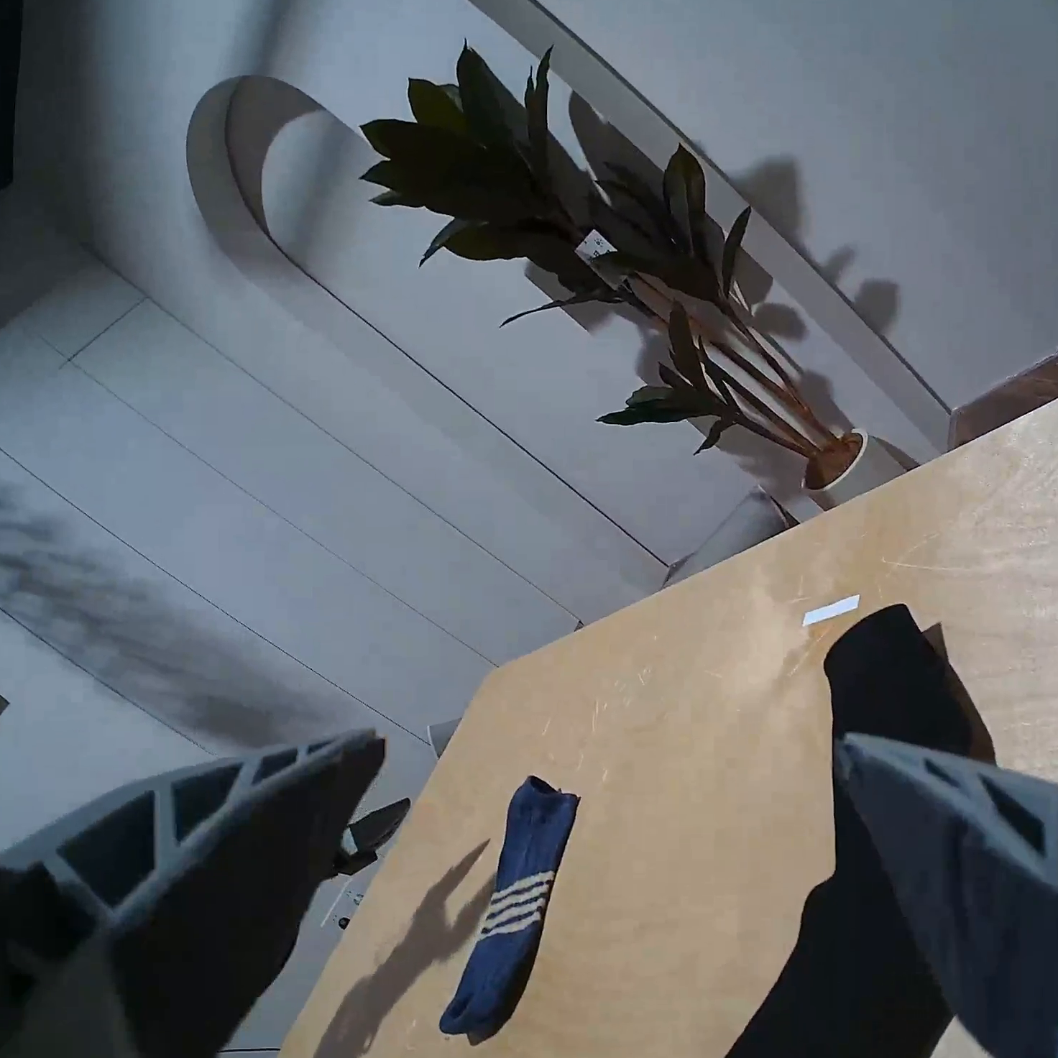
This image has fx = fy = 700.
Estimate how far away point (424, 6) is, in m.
1.409
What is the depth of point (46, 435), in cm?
213.7
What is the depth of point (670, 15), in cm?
142.9
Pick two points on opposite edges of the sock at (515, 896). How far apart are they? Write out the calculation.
True size ≈ 18.3 cm
Edges: (472, 1034), (551, 787)
Size in the image = √((551 − 472)² + (1034 − 787)²) = 259 px
